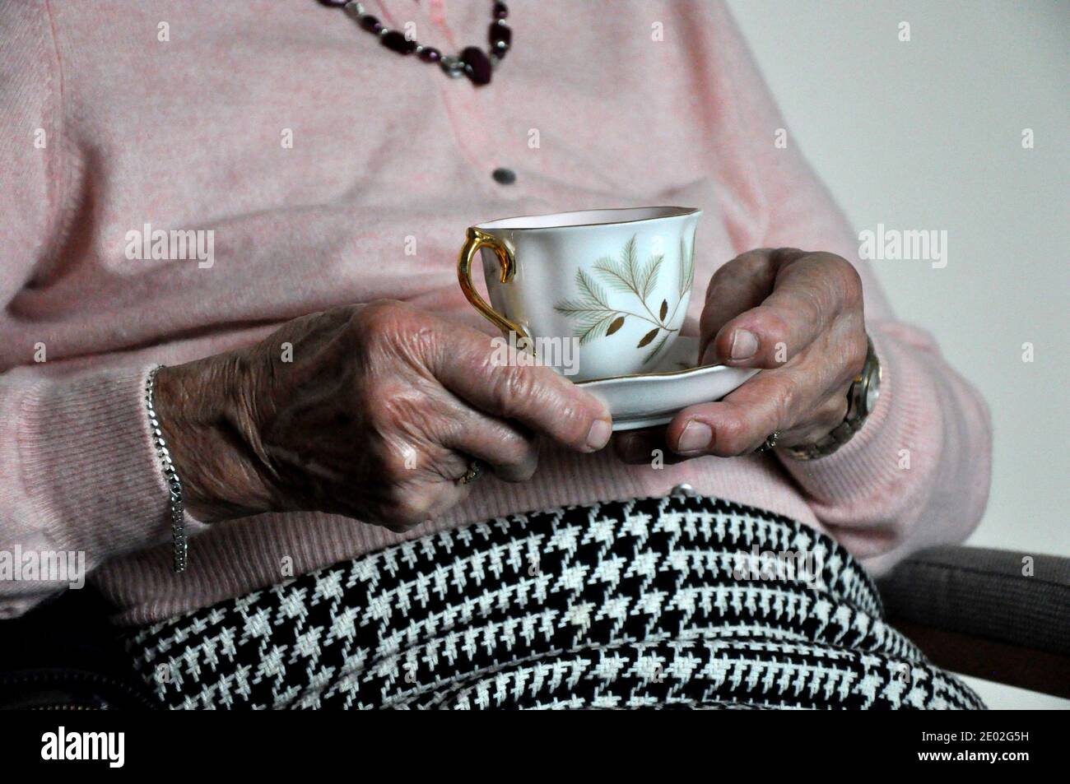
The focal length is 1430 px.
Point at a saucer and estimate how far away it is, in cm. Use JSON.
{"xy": [664, 388], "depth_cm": 56.5}
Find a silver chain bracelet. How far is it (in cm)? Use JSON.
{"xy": [168, 476], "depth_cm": 63.9}
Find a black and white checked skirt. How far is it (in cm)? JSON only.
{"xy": [564, 623], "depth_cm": 66.2}
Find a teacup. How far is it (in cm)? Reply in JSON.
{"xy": [588, 285], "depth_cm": 59.6}
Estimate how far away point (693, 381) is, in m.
0.574
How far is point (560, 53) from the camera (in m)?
0.858
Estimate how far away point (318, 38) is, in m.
0.759
